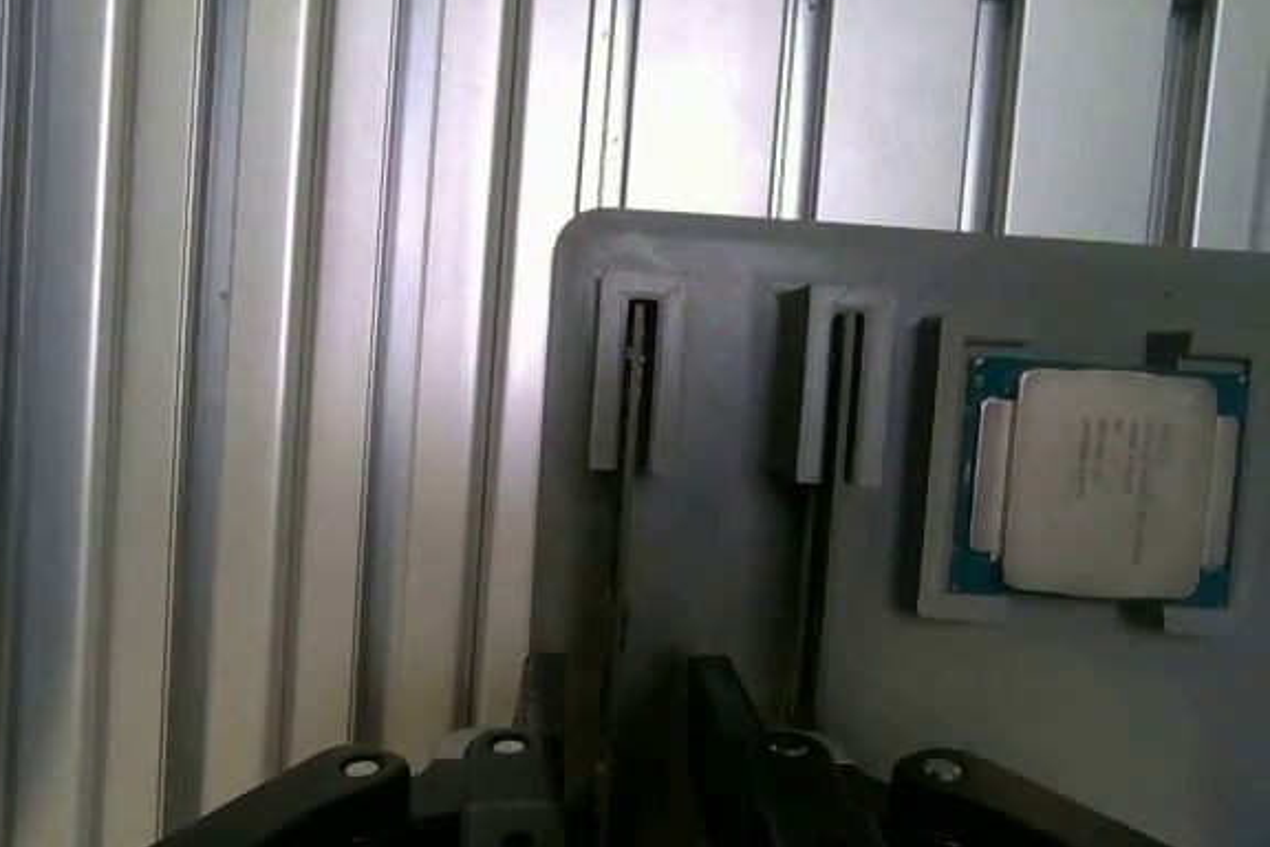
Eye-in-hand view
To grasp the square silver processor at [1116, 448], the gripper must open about 0.037 meters.
